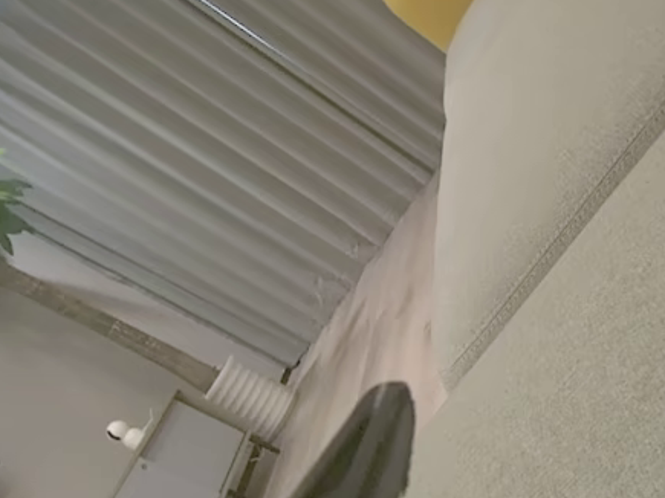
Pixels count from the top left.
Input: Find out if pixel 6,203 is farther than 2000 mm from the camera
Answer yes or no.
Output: Yes.
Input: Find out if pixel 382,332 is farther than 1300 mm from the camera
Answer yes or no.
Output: Yes.
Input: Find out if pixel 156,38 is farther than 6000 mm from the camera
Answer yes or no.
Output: No.
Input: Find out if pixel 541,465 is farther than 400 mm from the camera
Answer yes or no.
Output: No.
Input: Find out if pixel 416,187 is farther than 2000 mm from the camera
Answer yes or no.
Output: Yes.
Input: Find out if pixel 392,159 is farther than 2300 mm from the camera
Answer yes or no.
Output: Yes.
